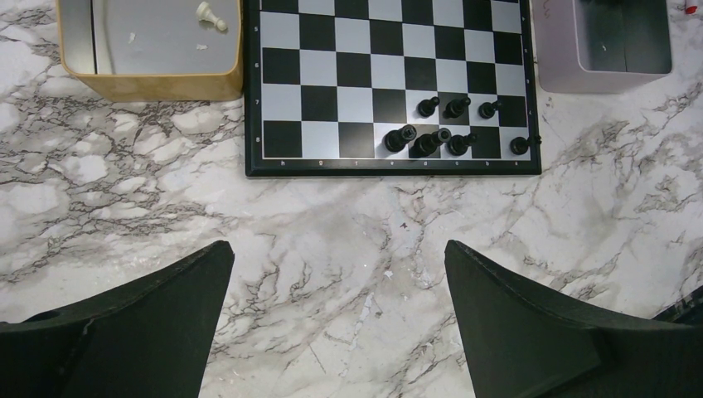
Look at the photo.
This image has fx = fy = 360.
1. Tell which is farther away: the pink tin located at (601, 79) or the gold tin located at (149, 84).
the pink tin
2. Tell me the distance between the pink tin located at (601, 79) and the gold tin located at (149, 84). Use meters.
0.406 metres
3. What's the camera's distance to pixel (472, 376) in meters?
0.117 metres
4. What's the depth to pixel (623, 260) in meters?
0.387 metres
